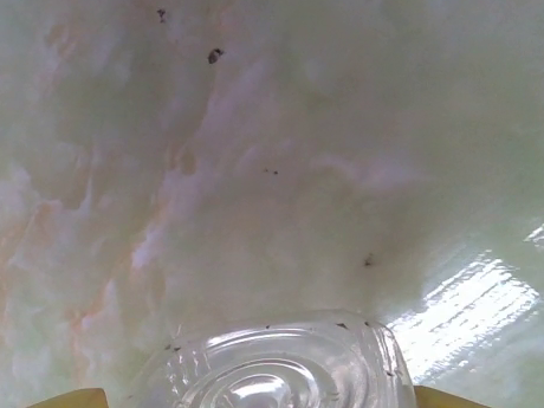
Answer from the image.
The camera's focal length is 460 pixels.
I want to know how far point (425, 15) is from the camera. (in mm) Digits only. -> 119
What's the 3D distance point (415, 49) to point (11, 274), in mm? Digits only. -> 142
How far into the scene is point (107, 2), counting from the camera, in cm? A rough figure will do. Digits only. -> 13
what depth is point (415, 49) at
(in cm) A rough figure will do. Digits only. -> 12
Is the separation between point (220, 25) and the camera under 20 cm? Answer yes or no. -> Yes.
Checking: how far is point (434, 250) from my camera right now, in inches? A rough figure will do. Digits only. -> 5
